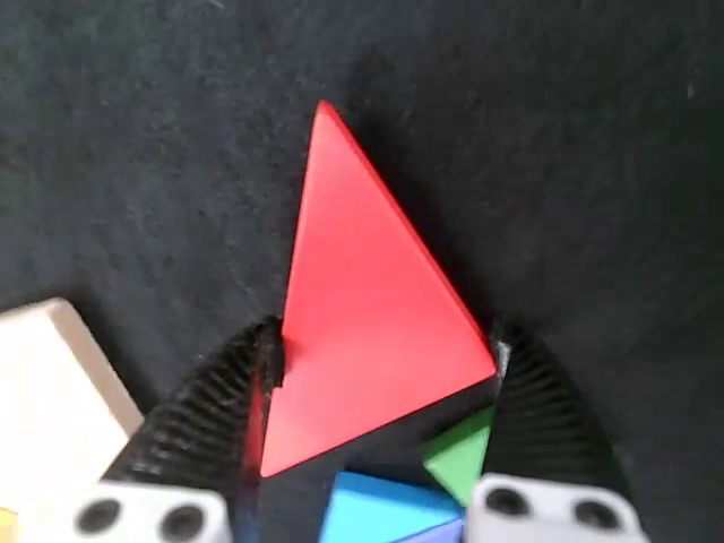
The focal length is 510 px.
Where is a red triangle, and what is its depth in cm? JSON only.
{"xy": [382, 339], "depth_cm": 11.6}
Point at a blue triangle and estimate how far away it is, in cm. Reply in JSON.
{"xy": [370, 509], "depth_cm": 13.9}
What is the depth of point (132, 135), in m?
0.11
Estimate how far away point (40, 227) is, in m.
0.12
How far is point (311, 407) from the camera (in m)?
0.13
